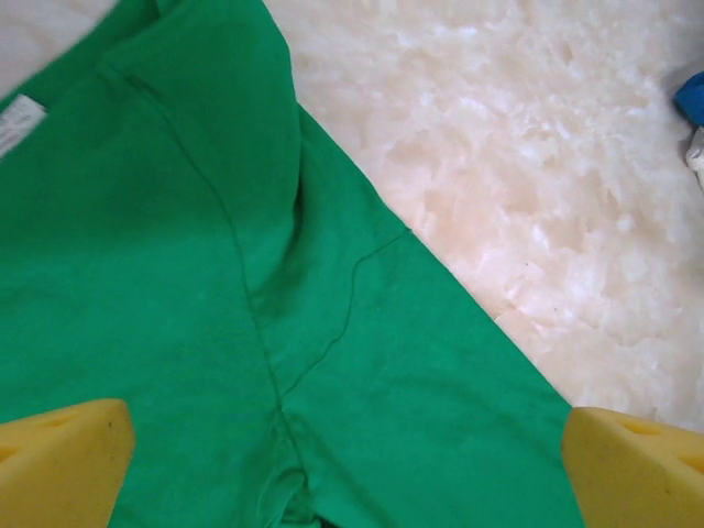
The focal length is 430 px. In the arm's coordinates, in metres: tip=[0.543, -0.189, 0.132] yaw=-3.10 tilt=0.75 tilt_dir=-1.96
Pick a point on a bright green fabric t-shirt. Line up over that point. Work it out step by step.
Bright green fabric t-shirt: at (206, 270)
Spot straight below the gripper: (255, 391)
Offset right in the picture ~ -0.026 m
Offset up in the picture ~ 0.055 m
Picture right, in the arm's axes = (cos(yaw), sin(yaw)) = (cos(-3.10), sin(-3.10)) = (-0.999, -0.042)
Picture up, in the arm's axes = (-sin(yaw), cos(yaw)) = (0.042, -0.999)
Move = offset right * picture right + offset up * picture up = -0.026 * (-0.999, -0.042) + 0.055 * (0.042, -0.999) = (0.028, -0.054) m
New position = tip + move = (0.543, -0.189) + (0.028, -0.054) = (0.571, -0.243) m
Distance to move = sqrt(0.028**2 + (-0.054)**2) = 0.061 m
Lined up already (within 0.02 m)? 0.061 >= 0.02, so no
